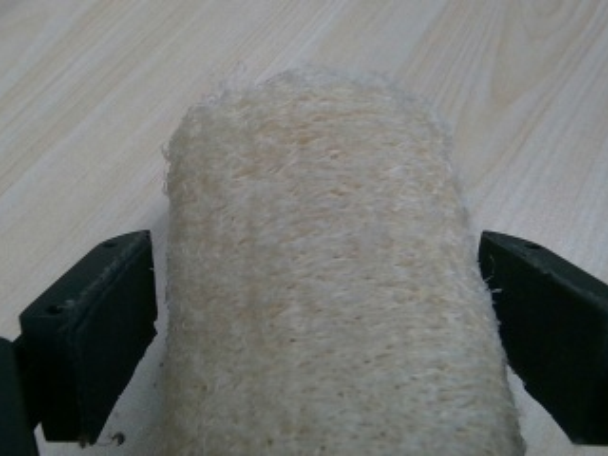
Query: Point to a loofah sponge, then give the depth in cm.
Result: 331,285, 6 cm
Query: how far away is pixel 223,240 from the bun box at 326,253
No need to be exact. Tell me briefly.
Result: I can't spot any bun box.
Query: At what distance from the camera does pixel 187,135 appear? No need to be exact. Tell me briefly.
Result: Pixel 187,135 has a depth from the camera of 8 cm.
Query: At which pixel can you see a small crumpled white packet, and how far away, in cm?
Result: I don't see a small crumpled white packet.
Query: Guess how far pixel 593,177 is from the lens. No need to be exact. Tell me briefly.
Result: The camera sees pixel 593,177 at a depth of 14 cm.
